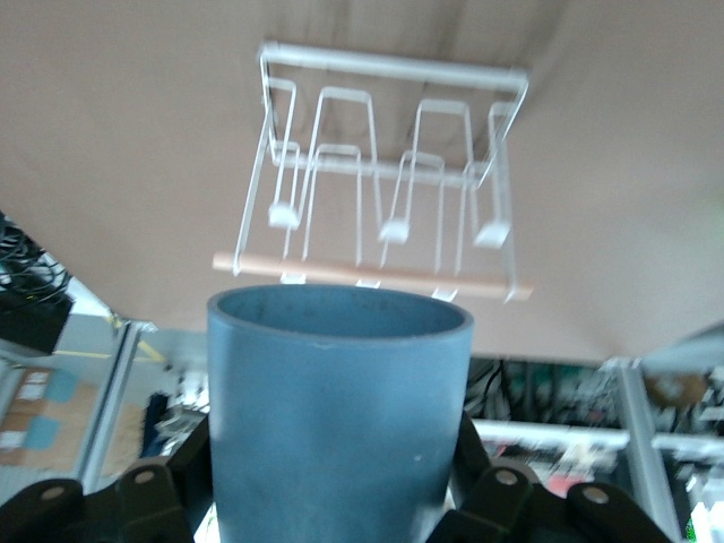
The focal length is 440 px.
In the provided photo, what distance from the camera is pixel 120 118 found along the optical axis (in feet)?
1.453

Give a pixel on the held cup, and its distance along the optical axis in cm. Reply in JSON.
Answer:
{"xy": [337, 407], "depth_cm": 9.4}

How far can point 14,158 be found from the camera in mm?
508

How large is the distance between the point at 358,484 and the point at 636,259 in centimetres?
65.8

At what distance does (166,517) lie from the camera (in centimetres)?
8.8

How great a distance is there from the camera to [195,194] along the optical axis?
551mm

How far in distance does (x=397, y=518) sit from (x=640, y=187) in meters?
0.513

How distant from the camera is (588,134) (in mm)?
425

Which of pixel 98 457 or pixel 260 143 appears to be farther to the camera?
pixel 98 457

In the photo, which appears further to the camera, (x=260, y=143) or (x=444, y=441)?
(x=260, y=143)

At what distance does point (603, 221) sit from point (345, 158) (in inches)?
13.14

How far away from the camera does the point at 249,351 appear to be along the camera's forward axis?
0.096 metres

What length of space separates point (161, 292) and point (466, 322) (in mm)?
820

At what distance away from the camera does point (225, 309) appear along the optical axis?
0.417ft

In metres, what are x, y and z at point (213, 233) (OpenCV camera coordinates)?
(-0.220, -0.062, 0.631)

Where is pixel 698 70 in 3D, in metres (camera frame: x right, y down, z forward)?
(0.275, -0.170, 0.360)

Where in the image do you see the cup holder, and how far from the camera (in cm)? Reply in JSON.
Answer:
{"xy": [385, 170], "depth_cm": 48.6}

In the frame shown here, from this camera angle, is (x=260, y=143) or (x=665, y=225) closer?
(x=260, y=143)

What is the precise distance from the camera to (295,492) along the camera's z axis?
3.89 inches
